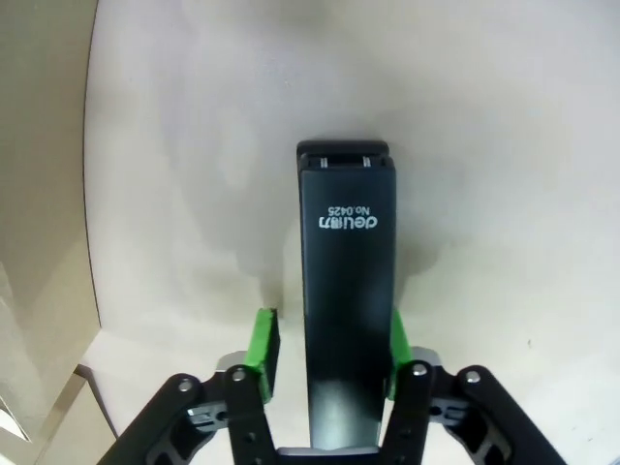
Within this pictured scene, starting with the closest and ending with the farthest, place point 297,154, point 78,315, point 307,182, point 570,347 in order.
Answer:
point 307,182 → point 297,154 → point 78,315 → point 570,347

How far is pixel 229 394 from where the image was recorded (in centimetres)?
9.6

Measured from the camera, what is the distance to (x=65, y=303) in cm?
13.4

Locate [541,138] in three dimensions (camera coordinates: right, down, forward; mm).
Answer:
(95, -42, 117)

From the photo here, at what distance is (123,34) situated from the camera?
10.4 centimetres

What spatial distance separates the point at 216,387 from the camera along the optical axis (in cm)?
10.2

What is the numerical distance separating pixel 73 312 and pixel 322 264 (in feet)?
0.433

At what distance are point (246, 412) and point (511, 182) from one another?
0.131 m

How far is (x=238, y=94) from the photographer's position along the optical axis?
11.7 cm

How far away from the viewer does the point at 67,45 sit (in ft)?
0.296

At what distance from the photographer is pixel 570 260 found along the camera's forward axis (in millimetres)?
143

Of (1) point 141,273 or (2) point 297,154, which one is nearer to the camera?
(2) point 297,154

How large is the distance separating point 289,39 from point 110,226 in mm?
113

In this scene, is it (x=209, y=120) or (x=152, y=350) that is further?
(x=152, y=350)

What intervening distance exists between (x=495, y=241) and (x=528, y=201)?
0.023 m

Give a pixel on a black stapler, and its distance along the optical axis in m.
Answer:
[346,290], 0.099 m

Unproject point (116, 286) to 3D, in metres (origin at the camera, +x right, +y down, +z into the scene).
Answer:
(-0.101, 0.024, 0.161)

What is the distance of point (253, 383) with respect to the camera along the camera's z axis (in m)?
0.101
